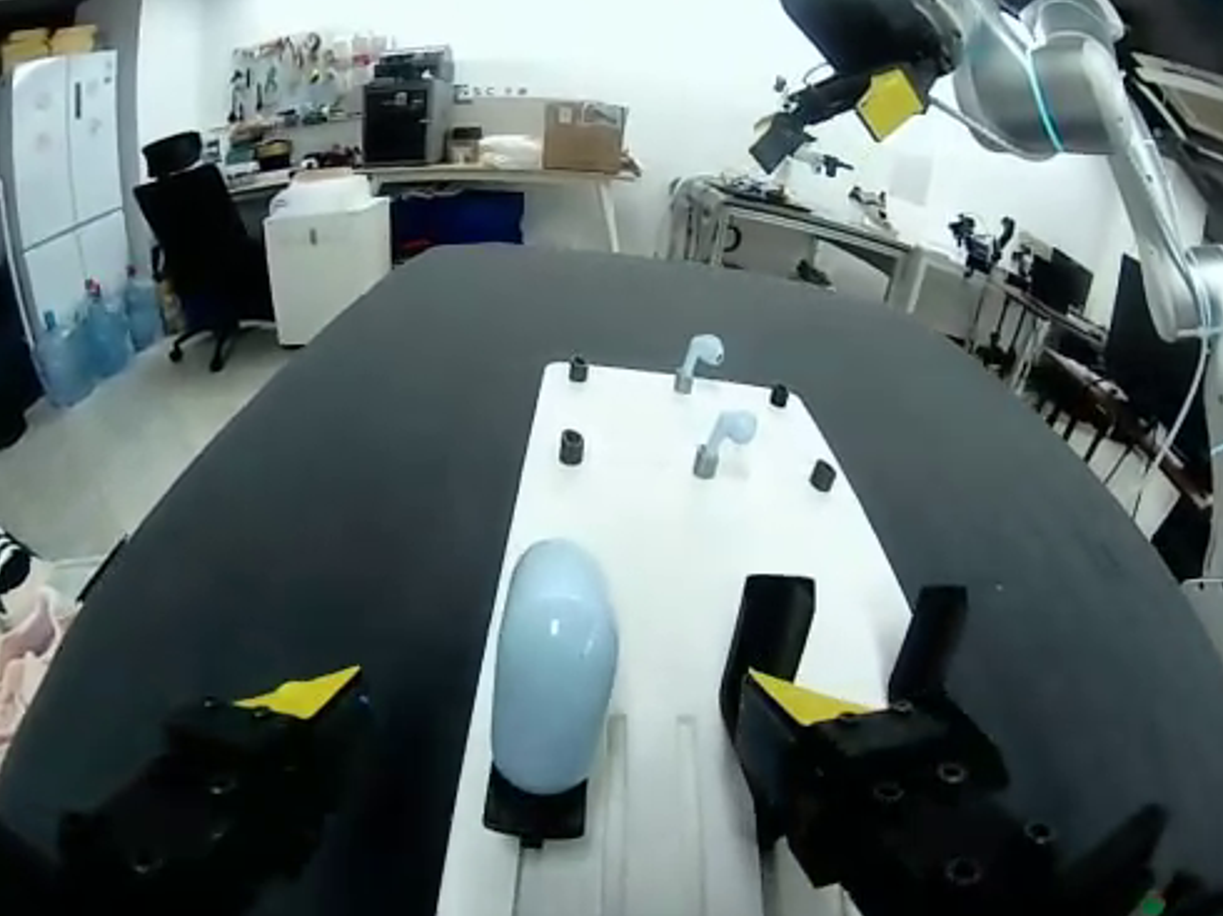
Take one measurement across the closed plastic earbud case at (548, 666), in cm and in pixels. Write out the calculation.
Real size ≈ 2.2 cm
Edge pixels: (496, 656), (612, 678)
Size in the image = √((612 − 496)² + (678 − 656)²) = 118 px
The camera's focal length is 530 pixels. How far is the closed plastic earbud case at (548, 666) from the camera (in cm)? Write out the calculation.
Distance from the camera = focal length × real size ÷ size in the image = 530 × 2.2 ÷ 118 = 9.9 cm
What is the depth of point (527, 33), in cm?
206.2
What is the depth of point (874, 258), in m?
2.10
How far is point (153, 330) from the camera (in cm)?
218.4
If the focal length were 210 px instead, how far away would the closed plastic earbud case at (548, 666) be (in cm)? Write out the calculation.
Distance from the camera = focal length × real size ÷ size in the image = 210 × 2.2 ÷ 118 = 3.9 cm
